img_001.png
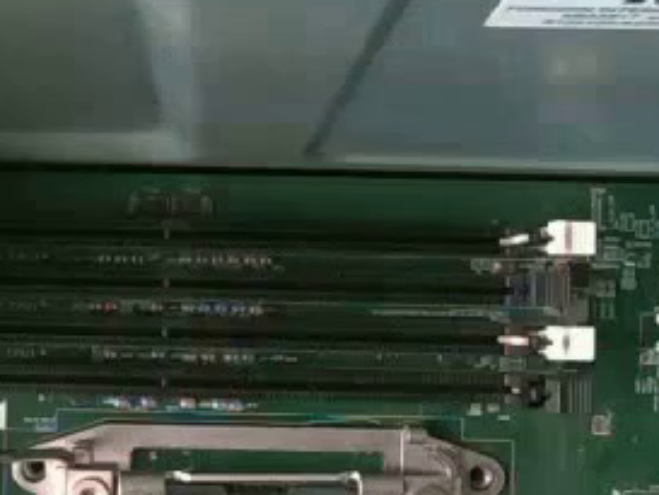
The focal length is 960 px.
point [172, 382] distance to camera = 19.4 centimeters.
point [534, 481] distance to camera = 20.7 centimeters.
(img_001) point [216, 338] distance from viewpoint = 19.5 centimeters.
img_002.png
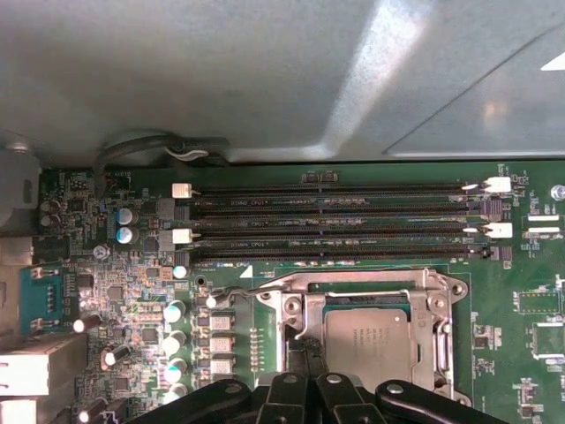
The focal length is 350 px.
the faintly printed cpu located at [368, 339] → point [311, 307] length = 3.0 centimeters.
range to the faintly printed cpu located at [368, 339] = 16.2 centimeters.
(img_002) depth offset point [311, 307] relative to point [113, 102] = 6.4 centimeters.
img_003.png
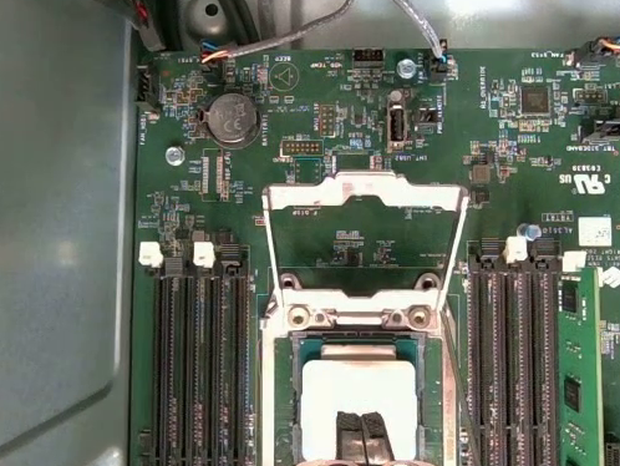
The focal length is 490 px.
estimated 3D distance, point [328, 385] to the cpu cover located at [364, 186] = 8.4 centimeters.
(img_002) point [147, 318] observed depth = 17.2 centimeters.
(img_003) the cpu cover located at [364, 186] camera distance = 14.1 centimeters.
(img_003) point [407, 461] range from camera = 11.7 centimeters.
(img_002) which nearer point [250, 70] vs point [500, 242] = Point [250, 70].
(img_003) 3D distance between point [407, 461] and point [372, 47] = 16.7 centimeters.
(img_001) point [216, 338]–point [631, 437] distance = 9.0 centimeters.
